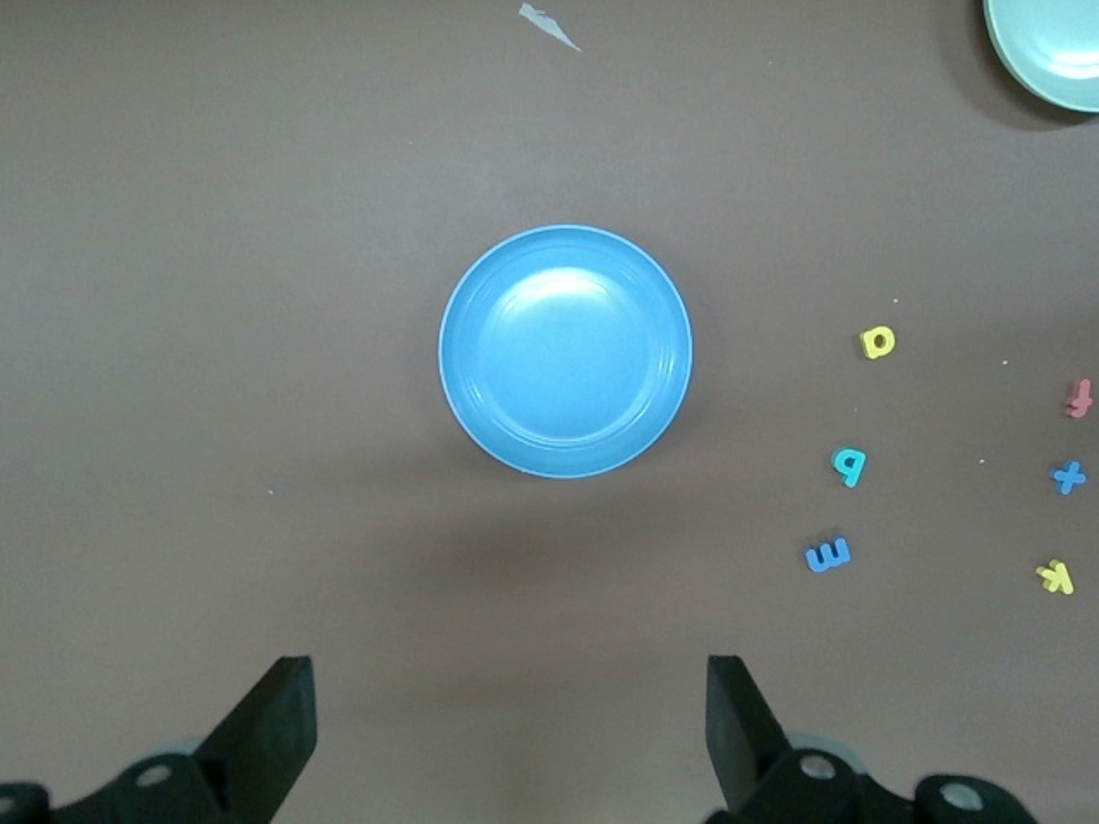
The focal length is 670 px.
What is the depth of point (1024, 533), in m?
0.591
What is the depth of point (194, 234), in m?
0.512
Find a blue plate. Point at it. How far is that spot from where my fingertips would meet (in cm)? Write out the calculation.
Where the fingertips would meet: pixel (513, 671), depth ≈ 16.4 cm
Blue plate: pixel (565, 352), depth ≈ 53.6 cm
Ahead = object depth − fingertip depth = 53.6 − 16.4 = 37.2 cm
Right of the fingertips ≈ 1.9 cm
Down from the fingertips ≈ -11.6 cm
Straight-line distance = √(ahead² + right² + down²) = √(37.2² + 1.9² + (-11.6)²) = 39.0 cm
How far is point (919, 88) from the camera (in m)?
0.522
